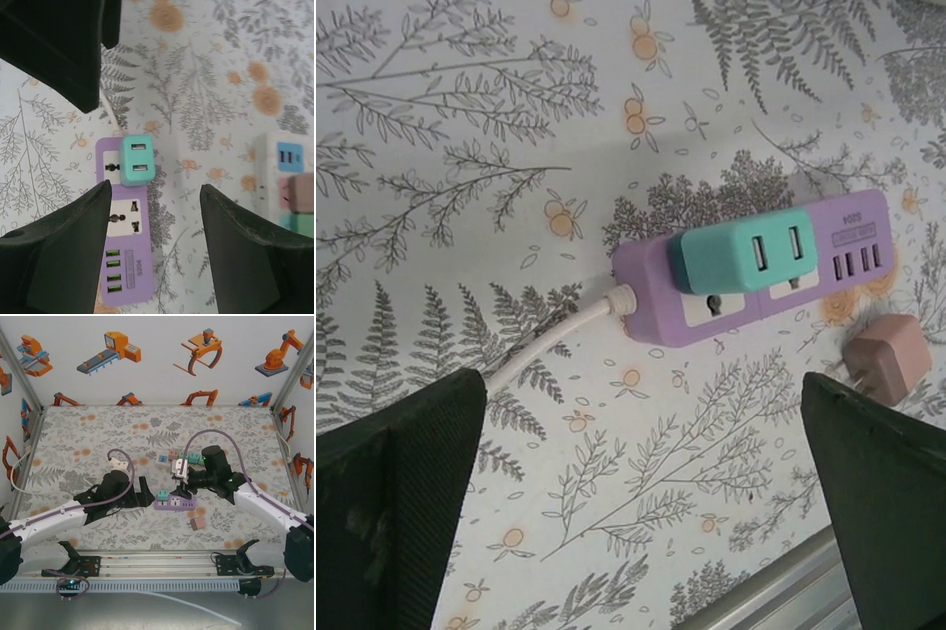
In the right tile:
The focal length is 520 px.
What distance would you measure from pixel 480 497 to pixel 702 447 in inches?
4.54

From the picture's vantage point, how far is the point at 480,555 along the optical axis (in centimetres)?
22.1

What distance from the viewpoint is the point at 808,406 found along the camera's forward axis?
14.2cm

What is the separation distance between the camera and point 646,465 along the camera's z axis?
0.844 feet

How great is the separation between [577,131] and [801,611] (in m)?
0.310

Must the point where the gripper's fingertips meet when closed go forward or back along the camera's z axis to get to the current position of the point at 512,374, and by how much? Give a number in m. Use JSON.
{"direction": "forward", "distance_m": 0.066}

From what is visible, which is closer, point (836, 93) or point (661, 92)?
point (661, 92)

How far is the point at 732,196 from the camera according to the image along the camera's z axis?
0.271m

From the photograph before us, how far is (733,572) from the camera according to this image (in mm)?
288

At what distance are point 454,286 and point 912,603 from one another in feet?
0.599

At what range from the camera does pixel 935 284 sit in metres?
0.357

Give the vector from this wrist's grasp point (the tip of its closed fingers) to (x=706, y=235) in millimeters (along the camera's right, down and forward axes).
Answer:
(25, -49, 43)

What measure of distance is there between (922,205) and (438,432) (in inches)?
13.72

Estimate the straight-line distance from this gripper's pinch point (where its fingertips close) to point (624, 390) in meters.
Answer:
0.101

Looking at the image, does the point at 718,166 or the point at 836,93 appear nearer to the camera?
the point at 718,166

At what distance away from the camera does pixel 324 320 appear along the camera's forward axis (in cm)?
18.9

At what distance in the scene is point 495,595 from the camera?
0.739 feet

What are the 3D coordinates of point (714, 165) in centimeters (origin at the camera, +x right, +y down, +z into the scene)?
(4.3, -7.7, 26.5)

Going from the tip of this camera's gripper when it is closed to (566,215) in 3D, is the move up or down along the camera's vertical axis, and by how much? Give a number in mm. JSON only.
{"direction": "up", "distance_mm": 63}

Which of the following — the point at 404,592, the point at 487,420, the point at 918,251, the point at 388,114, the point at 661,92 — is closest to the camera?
the point at 404,592

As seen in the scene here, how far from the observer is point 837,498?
12.0cm

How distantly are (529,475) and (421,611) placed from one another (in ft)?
0.395

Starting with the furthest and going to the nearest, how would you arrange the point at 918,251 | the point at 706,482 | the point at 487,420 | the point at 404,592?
the point at 918,251 → the point at 706,482 → the point at 487,420 → the point at 404,592

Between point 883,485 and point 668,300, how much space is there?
13.3 centimetres

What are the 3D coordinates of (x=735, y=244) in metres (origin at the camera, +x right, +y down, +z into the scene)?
(0.037, -0.025, 0.180)

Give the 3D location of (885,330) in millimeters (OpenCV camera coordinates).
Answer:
(153, 10, 306)

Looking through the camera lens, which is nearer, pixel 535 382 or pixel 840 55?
pixel 535 382
